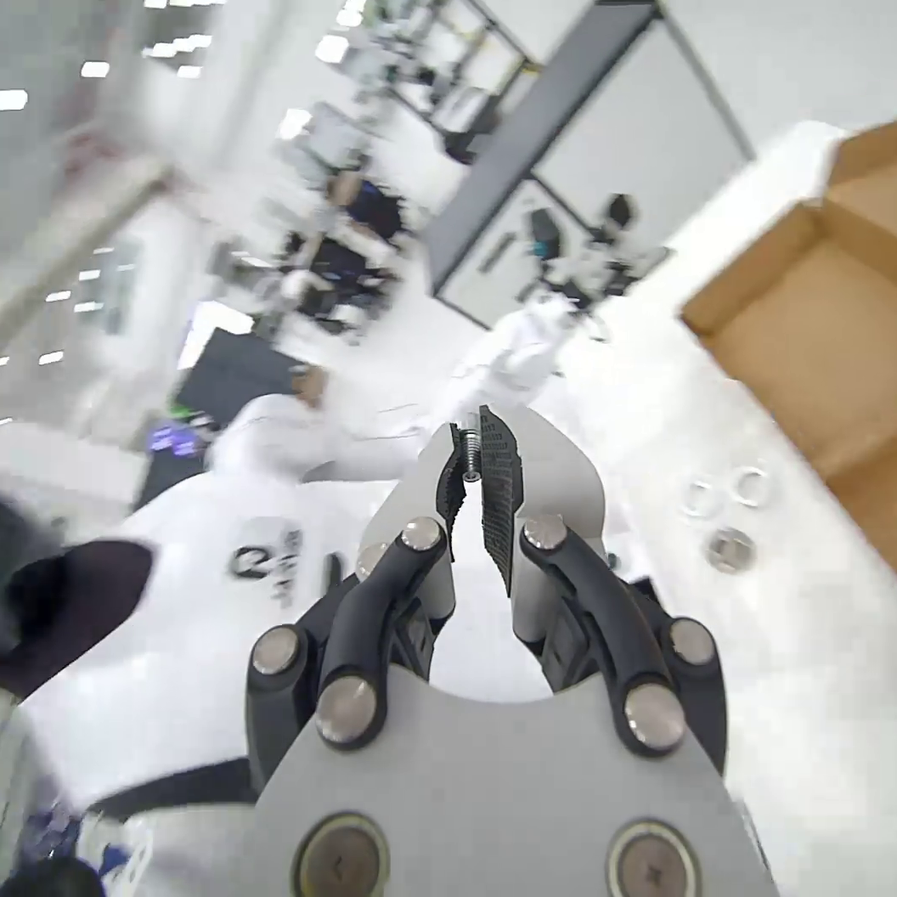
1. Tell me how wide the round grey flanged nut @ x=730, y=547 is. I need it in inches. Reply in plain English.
Measured across, the round grey flanged nut @ x=730, y=547 comes to 2.2 inches.
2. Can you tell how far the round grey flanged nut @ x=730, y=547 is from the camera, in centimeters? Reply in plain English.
The round grey flanged nut @ x=730, y=547 appears at a camera distance of 48.7 centimeters.
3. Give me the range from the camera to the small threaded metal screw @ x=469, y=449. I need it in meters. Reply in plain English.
The z-distance from the camera to the small threaded metal screw @ x=469, y=449 is 0.128 meters.
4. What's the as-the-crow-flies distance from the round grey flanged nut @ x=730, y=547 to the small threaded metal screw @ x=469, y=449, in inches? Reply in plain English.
The 3D distance between the round grey flanged nut @ x=730, y=547 and the small threaded metal screw @ x=469, y=449 comes to 18.9 inches.
